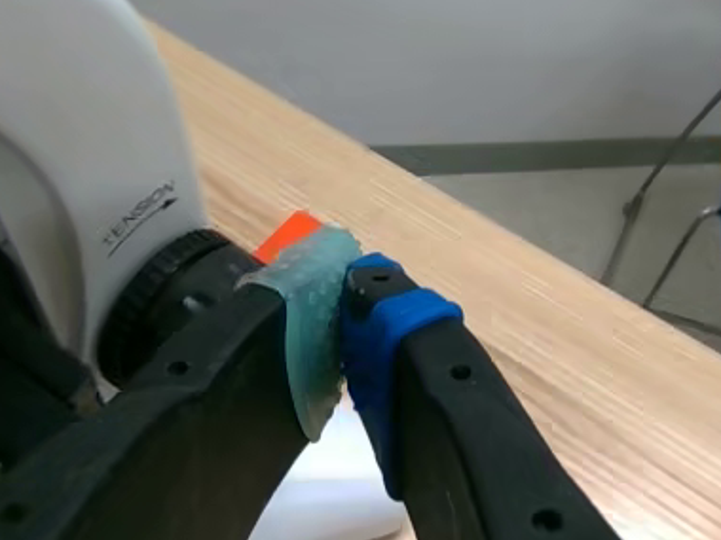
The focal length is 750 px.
Question: Estimate the distance between the camera and the point at column 666, row 203. [millimeters] Just the number.
Answer: 1496

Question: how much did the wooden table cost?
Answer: can't tell from the photo

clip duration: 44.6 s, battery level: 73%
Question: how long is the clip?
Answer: the clip is 44.6 s long.

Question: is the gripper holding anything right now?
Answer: nothing that i can see

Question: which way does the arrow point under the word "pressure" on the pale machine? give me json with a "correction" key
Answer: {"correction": "the word by the arrow is tension, not pressure, and the arrow points up and to the right"}

Question: Of the two, the knob at column 150, row 307 and the point at column 412, row 103, which is closest to the camera?
Answer: knob at column 150, row 307

